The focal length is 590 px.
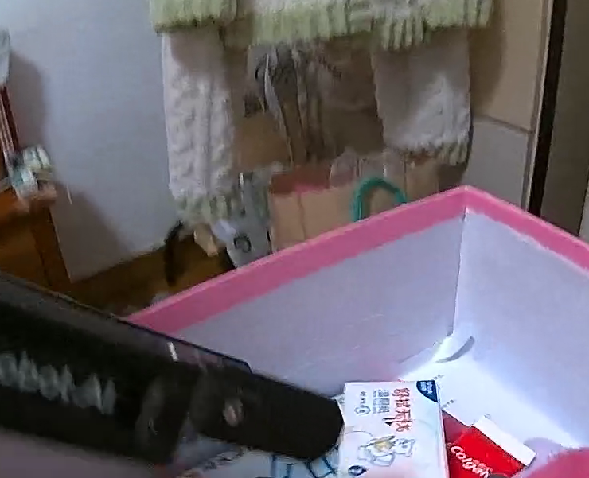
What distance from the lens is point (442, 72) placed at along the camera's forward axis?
1.068m

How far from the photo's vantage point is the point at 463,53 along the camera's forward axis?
105.9 centimetres

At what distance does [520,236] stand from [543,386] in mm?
81

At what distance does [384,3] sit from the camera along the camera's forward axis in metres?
0.900

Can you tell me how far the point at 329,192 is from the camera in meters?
1.030

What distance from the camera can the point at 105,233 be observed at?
1535 millimetres

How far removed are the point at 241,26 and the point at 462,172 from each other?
59.4cm

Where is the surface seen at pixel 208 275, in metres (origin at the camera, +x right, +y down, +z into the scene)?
(-0.245, 0.099, 1.677)

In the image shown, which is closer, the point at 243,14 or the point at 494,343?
the point at 494,343

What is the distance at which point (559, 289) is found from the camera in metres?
0.257

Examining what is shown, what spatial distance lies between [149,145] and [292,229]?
61.5 centimetres

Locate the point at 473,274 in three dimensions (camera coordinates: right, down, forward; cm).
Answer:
(9.6, 1.8, 30.9)

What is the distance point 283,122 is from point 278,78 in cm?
11.3

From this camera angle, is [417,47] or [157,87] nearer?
[417,47]

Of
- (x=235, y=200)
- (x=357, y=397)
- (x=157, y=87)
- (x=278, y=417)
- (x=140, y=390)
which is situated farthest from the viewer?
(x=157, y=87)

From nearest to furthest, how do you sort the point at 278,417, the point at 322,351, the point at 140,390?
the point at 140,390, the point at 278,417, the point at 322,351

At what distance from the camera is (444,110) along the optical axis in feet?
3.627

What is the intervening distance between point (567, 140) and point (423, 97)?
0.285 meters

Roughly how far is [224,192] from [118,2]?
665 millimetres

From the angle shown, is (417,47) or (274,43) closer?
(274,43)

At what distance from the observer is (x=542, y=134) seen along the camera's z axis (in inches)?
26.58

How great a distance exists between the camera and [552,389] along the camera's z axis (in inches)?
10.89

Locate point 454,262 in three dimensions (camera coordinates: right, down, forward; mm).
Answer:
(86, 11, 313)
